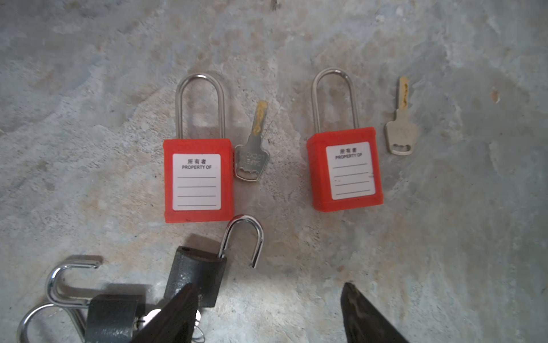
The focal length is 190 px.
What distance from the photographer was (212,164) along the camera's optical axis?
0.370 feet

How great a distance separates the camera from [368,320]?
69mm

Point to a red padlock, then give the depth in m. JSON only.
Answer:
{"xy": [197, 181], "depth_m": 0.112}

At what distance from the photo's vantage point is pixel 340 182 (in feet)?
0.383

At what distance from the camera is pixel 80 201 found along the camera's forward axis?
4.97 inches

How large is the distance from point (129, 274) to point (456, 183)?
0.239 m

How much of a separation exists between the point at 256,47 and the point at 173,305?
5.92 inches

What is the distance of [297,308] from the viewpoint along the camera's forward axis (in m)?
0.134

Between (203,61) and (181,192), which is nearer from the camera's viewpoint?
(181,192)

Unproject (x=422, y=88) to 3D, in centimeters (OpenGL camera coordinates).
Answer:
(11.7, 6.6, -14.2)

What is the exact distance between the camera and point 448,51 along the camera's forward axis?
144 mm

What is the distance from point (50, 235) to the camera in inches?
4.91

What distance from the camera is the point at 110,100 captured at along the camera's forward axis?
12.9 centimetres

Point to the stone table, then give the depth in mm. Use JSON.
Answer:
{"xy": [89, 118], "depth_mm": 127}

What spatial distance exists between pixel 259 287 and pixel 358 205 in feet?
0.271

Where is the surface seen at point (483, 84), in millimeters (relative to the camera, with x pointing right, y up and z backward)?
(165, 70, -145)

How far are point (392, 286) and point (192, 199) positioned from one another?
149mm

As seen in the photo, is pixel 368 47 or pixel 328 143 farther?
pixel 368 47

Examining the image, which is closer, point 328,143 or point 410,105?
point 328,143
